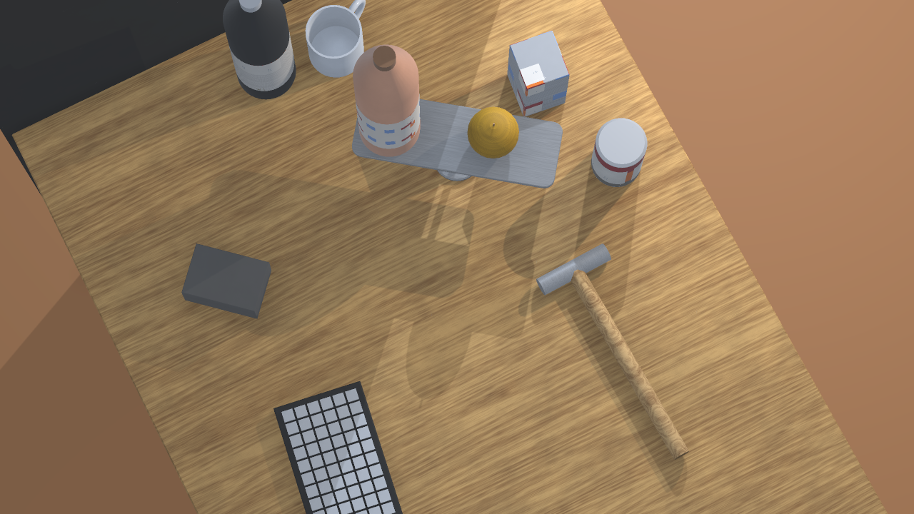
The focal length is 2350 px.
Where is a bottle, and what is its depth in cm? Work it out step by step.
Position in the image: (260, 46)
Opposite edges: (231, 53), (290, 42)
Size in pixels = √((290 − 231)² + (53 − 42)²) = 60 px
Physical size ≈ 8.6 cm
Distance from the camera = focal length × physical size / size in pixels = 2350 × 8.6 / 60 = 336.8 cm
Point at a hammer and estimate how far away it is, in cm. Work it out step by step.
Position in the image: (614, 338)
Opposite edges: (569, 261), (675, 459)
Size in pixels = √((675 − 569)² + (459 − 261)²) = 225 px
Physical size ≈ 32.2 cm
Distance from the camera = focal length × physical size / size in pixels = 2350 × 32.2 / 225 = 336.3 cm
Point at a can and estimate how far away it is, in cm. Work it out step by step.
Position in the image: (618, 152)
Opposite edges: (594, 147), (643, 158)
Size in pixels = √((643 − 594)² + (158 − 147)²) = 50 px
Physical size ≈ 7.1 cm
Distance from the camera = focal length × physical size / size in pixels = 2350 × 7.1 / 50 = 333.7 cm
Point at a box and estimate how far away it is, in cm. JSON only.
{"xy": [538, 73], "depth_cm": 335.5}
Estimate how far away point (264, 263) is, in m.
3.371
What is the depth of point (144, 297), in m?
3.409
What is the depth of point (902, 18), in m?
4.444
